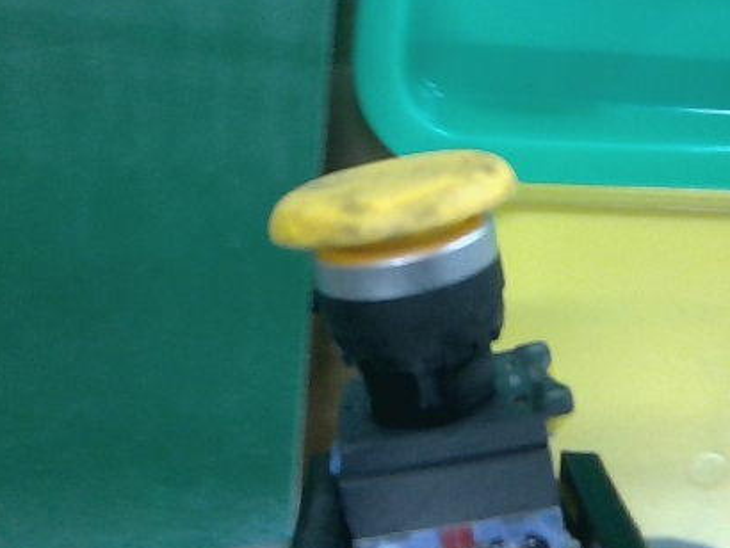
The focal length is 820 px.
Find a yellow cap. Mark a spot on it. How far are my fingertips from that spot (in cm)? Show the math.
Where the fingertips would meet: at (456, 508), depth ≈ 16.0 cm
Yellow cap: at (387, 203), depth ≈ 12.6 cm
Forward = object depth − fingertip depth = 12.6 − 16.0 = -3.4 cm
Right of the fingertips ≈ -1.3 cm
Down from the fingertips ≈ -5.9 cm
Straight-line distance = √(forward² + right² + down²) = √((-3.4)² + (-1.3)² + (-5.9)²) = 6.9 cm
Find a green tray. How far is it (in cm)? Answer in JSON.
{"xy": [535, 31], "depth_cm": 27.4}
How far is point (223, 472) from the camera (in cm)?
21.7
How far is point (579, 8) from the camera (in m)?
0.275
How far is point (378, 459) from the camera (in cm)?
13.4
